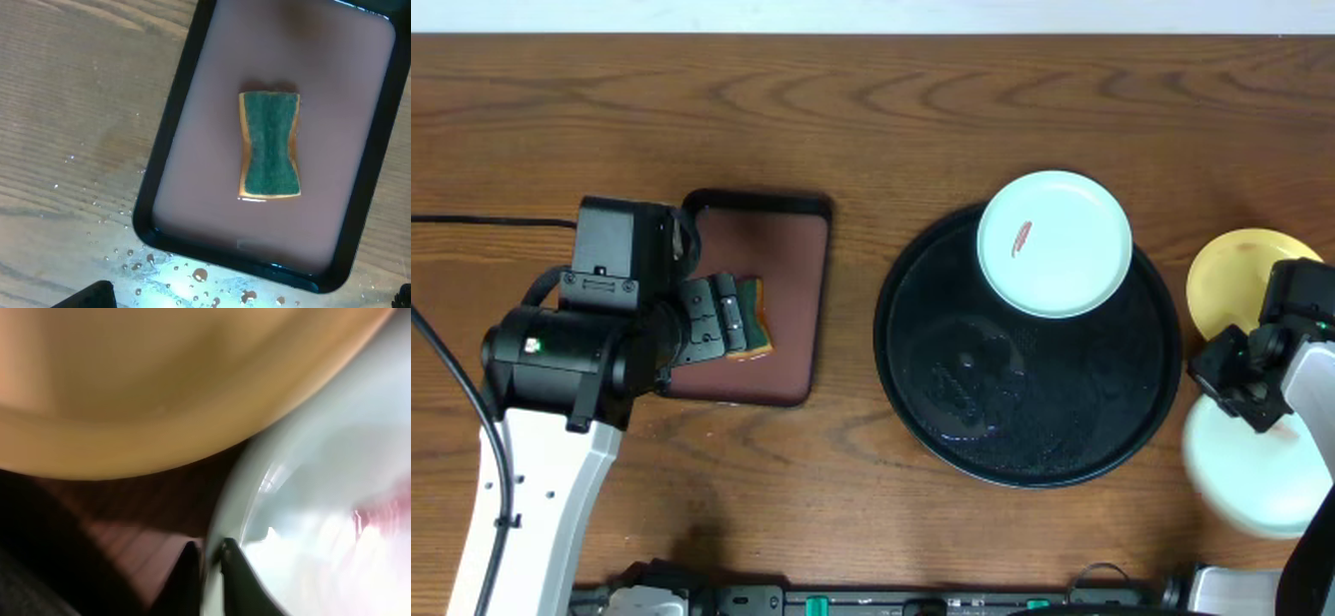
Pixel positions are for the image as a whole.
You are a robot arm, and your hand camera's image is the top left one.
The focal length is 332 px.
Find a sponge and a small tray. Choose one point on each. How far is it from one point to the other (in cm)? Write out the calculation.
Sponge: pixel (271, 144), depth ≈ 28.4 cm
Small tray: pixel (335, 133), depth ≈ 31.5 cm
Difference across the image ≈ 6.4 cm
Depth difference = 31.5 - 28.4 = 3.1 cm
Total distance = sqrt(difference across the image^2 + depth difference^2) = sqrt(6.4^2 + 3.1^2) = 7.1 cm
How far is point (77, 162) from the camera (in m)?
0.30
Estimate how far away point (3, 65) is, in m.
0.29
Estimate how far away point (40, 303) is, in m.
0.30
